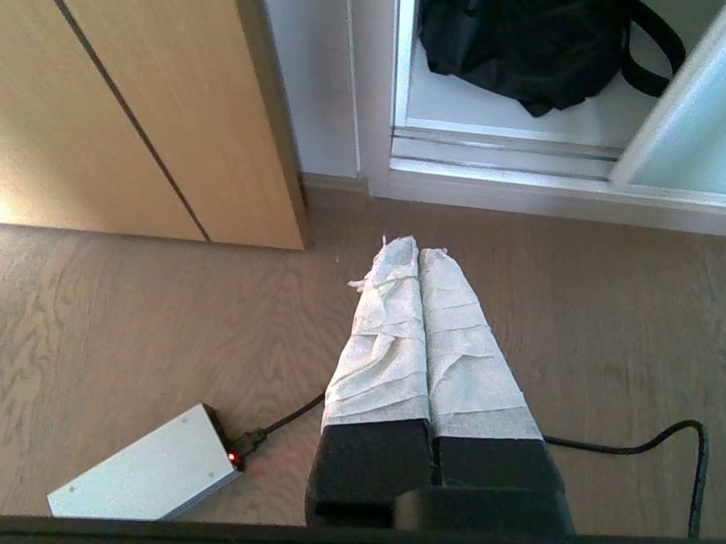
What is the depth value of the beige wooden cabinet located at 109,112?
[1] 54.3 centimetres
[2] 27.5 centimetres
[3] 7.0 centimetres
[4] 13.9 centimetres
1
Of the two, the point at 148,178 and the point at 226,250, which one is farther back?
[1] the point at 148,178
[2] the point at 226,250
2
farther from camera: the point at 345,268 or the point at 296,52?
[1] the point at 345,268
[2] the point at 296,52
1
need distance the beige wooden cabinet located at 109,112 to the red light located at 233,458
[1] 22.0 centimetres
[2] 63.7 centimetres
[3] 31.4 centimetres
[4] 44.7 centimetres
4
distance camera the red light located at 233,458
[1] 121.0 centimetres
[2] 64.0 centimetres
[3] 432.4 centimetres
[4] 228.8 centimetres
2
Could you estimate how far the point at 110,218 is from the camera?
[1] 364.0 centimetres
[2] 166.8 centimetres
[3] 76.5 centimetres
3
Is the gap between the camera and the point at 132,307 smaller than 100 centimetres?
[1] No
[2] Yes
2
Estimate the camera's range to the point at 428,235.
[1] 129.1 centimetres
[2] 83.2 centimetres
2
